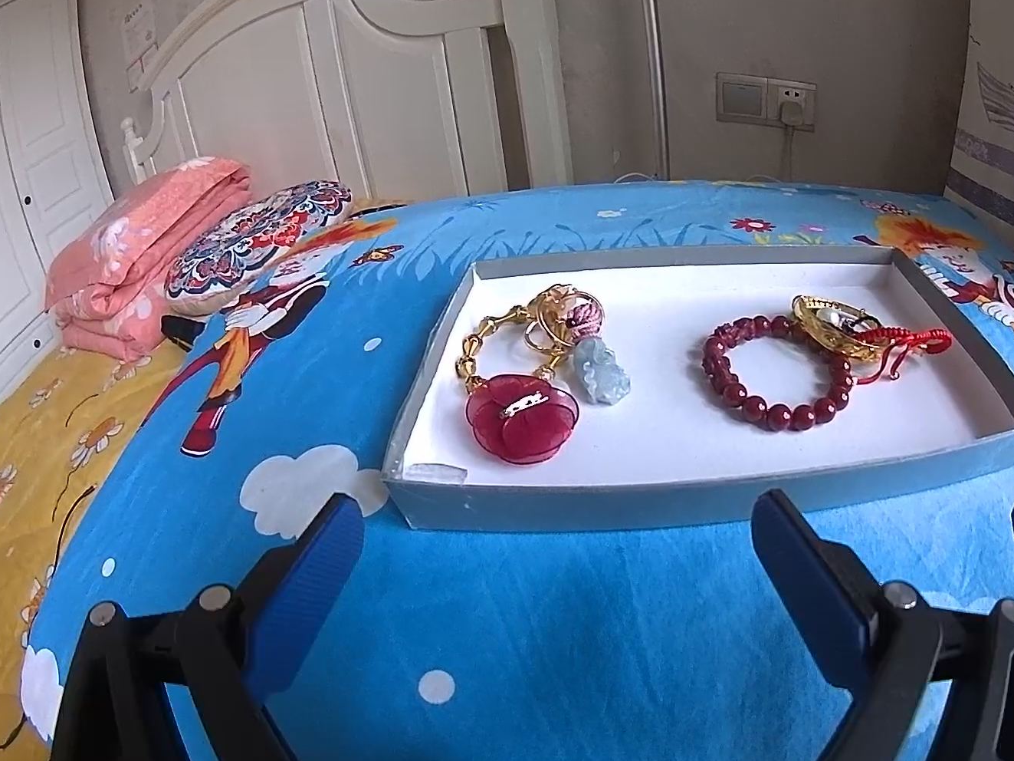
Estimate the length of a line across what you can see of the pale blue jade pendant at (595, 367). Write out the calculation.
True size: about 3.5 cm
Endpoints: (579, 342), (618, 403)
Size in the image = sqrt((618 - 579)^2 + (403 - 342)^2) = 72 px
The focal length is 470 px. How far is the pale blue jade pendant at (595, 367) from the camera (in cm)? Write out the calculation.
Distance from the camera = focal length * true size / size in the image = 470 * 3.5 / 72 = 22.8 cm
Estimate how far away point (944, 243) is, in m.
0.332
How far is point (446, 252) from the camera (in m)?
0.380
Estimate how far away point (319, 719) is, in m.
0.112
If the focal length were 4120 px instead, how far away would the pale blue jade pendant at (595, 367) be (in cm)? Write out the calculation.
Distance from the camera = focal length * true size / size in the image = 4120 * 3.5 / 72 = 200.3 cm
